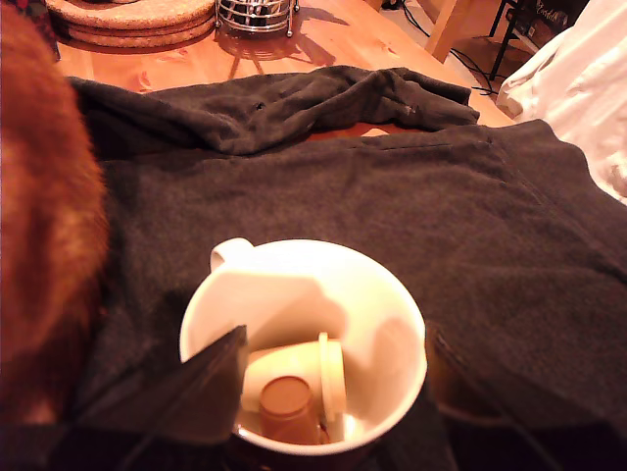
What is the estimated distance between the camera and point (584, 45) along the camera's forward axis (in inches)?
19.83

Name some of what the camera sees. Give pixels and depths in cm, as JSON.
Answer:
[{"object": "small brown capsule", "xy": [286, 406], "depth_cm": 15.4}, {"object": "cream-white coffee capsule", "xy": [295, 362], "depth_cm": 17.6}]

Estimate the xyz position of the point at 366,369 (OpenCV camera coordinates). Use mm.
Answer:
(20, 53, 179)

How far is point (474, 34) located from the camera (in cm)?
251.1

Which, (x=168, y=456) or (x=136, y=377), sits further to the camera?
(x=136, y=377)

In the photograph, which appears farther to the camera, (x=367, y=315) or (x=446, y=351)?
(x=367, y=315)

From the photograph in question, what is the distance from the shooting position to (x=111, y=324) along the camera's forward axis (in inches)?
8.94

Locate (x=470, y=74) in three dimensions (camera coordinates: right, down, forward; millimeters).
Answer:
(747, -800, 2154)

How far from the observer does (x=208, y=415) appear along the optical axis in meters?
0.10

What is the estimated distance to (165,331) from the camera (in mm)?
227

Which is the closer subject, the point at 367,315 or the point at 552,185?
the point at 367,315

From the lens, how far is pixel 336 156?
34.0cm

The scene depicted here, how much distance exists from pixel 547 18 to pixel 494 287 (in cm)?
209.5

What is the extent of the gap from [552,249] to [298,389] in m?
0.21

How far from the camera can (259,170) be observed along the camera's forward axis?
0.32 m

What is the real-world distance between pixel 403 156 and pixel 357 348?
8.19 inches

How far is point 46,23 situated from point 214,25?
175 millimetres

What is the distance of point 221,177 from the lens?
313 mm
